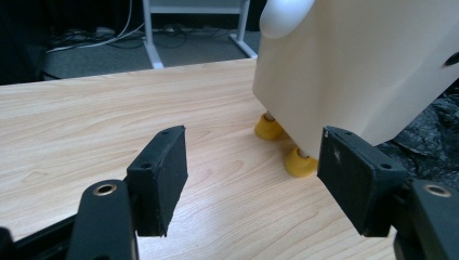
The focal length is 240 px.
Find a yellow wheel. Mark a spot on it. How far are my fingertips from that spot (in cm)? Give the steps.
Where the fingertips would meet: at (250, 146), depth ≈ 11.4 cm
Yellow wheel: at (300, 165), depth ≈ 28.6 cm
Forward = object depth - fingertip depth = 28.6 - 11.4 = 17.2 cm
Right of the fingertips ≈ 7.6 cm
Down from the fingertips ≈ 3.5 cm
Distance = sqrt(forward^2 + right^2 + down^2) = sqrt(17.2^2 + 7.6^2 + 3.5^2) = 19.1 cm
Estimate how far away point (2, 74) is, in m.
1.107
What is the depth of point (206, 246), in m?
0.221
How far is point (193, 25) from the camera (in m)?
2.065
